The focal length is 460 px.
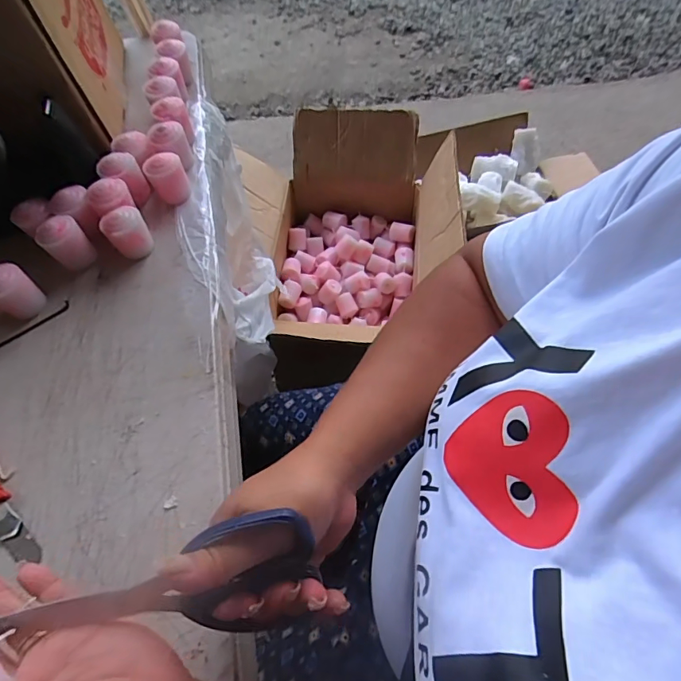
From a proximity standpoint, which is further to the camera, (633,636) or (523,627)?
(523,627)

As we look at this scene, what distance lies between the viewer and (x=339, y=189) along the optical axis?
1026 millimetres

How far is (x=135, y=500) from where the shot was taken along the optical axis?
1.121 ft

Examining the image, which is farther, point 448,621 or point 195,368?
point 195,368

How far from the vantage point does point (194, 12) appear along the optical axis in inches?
91.07

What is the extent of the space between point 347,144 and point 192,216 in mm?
543

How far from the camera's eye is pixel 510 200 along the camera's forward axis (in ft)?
3.66

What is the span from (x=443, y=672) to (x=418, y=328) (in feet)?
0.68

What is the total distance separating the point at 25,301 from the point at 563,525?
463mm

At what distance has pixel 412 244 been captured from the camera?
996mm

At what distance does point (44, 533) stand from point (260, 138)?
1.67m

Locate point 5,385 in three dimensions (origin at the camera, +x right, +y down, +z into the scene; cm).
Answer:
(-29.0, 4.0, 40.5)

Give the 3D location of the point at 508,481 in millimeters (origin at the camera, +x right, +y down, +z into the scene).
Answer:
(81, 68, 217)

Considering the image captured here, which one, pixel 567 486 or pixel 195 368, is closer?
pixel 567 486

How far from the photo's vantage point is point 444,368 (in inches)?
12.13

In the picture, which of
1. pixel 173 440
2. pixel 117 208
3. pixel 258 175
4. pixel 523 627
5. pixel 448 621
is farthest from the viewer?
pixel 258 175

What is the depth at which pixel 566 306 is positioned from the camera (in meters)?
0.24

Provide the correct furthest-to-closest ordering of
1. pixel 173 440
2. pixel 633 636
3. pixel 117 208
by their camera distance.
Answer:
pixel 117 208 → pixel 173 440 → pixel 633 636

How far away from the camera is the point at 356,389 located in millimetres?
306

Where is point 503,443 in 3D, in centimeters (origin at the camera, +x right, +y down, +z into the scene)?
(7.9, 5.0, 22.1)

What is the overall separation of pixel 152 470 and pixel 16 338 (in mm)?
201

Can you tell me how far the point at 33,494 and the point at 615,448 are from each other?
0.39 metres

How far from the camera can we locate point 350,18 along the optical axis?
2141 mm
